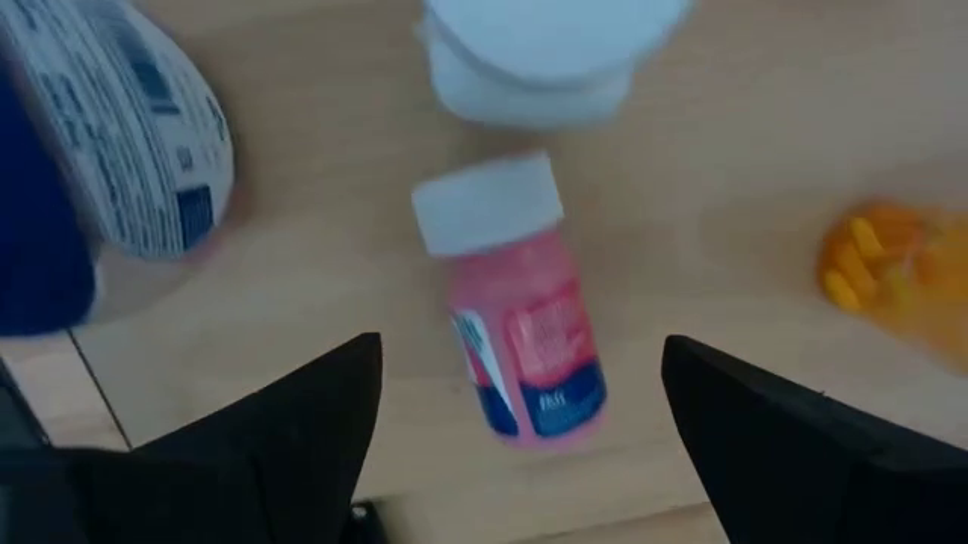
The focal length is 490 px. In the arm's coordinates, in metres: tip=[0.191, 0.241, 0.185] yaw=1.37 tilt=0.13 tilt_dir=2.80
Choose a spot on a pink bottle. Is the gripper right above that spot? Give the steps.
Pink bottle: pixel (516, 322)
Going straight down, the gripper lands at: (525, 335)
Error right in the picture ≈ -0.003 m
Error up in the picture ≈ 0.003 m
Picture right, in the arm's axes = (cos(yaw), sin(yaw)) = (cos(1.37), sin(1.37)) = (0.199, 0.980)
Picture up, in the arm's axes = (-sin(yaw), cos(yaw)) = (-0.980, 0.199)
Move = error right · picture right + error up · picture up = -0.003 · (0.199, 0.980) + 0.003 · (-0.980, 0.199) = (-0.004, -0.002) m
Target = tip + move = (0.191, 0.241) + (-0.004, -0.002) = (0.187, 0.239) m
Length of the move = √((-0.004)² + (-0.002)²) = 0.004 m
Lined up (within 0.02 m)? 0.004 < 0.02, so yes
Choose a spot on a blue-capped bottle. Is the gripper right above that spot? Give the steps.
Blue-capped bottle: pixel (91, 166)
Going straight down, the gripper lands at: (525, 335)
Error right in the picture ≈ -0.079 m
Error up in the picture ≈ 0.043 m
Picture right, in the arm's axes = (cos(yaw), sin(yaw)) = (cos(1.37), sin(1.37)) = (0.199, 0.980)
Picture up, in the arm's axes = (-sin(yaw), cos(yaw)) = (-0.980, 0.199)
Move = error right · picture right + error up · picture up = -0.079 · (0.199, 0.980) + 0.043 · (-0.980, 0.199) = (-0.058, -0.069) m
Target = tip + move = (0.191, 0.241) + (-0.058, -0.069) = (0.133, 0.172) m
Length of the move = √((-0.058)² + (-0.069)²) = 0.090 m
Lined up (within 0.02 m)? 0.090 ≥ 0.02, so no
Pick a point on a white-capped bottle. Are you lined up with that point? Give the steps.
White-capped bottle: pixel (540, 53)
Going straight down, the gripper lands at: (525, 335)
Error right in the picture ≈ -0.003 m
Error up in the picture ≈ 0.056 m
Picture right, in the arm's axes = (cos(yaw), sin(yaw)) = (cos(1.37), sin(1.37)) = (0.199, 0.980)
Picture up, in the arm's axes = (-sin(yaw), cos(yaw)) = (-0.980, 0.199)
Move = error right · picture right + error up · picture up = -0.003 · (0.199, 0.980) + 0.056 · (-0.980, 0.199) = (-0.055, 0.008) m
Target = tip + move = (0.191, 0.241) + (-0.055, 0.008) = (0.136, 0.249) m
Length of the move = √((-0.055)² + 0.008²) = 0.056 m
Lined up (within 0.02 m)? 0.056 ≥ 0.02, so no
